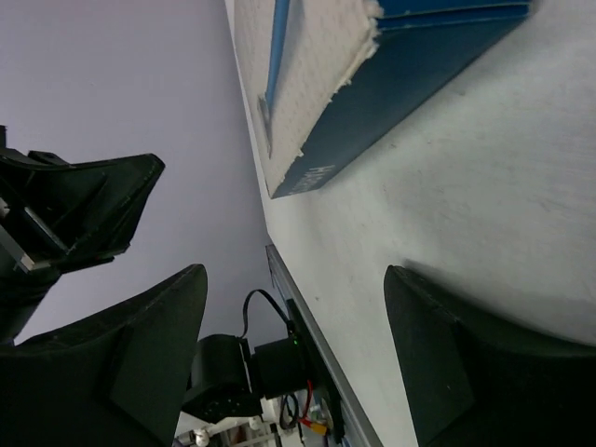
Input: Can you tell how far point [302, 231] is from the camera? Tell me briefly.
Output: Point [302, 231] appears at a camera distance of 33.6 cm.
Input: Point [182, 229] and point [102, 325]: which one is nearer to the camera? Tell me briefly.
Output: Between point [182, 229] and point [102, 325], the lens is nearest to point [102, 325].
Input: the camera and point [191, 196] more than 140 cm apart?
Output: no
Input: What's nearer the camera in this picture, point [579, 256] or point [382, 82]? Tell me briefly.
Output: The nearer to the camera, of point [579, 256] and point [382, 82], is point [579, 256].
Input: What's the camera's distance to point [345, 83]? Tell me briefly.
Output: Measured from the camera, point [345, 83] is 8.6 cm away.
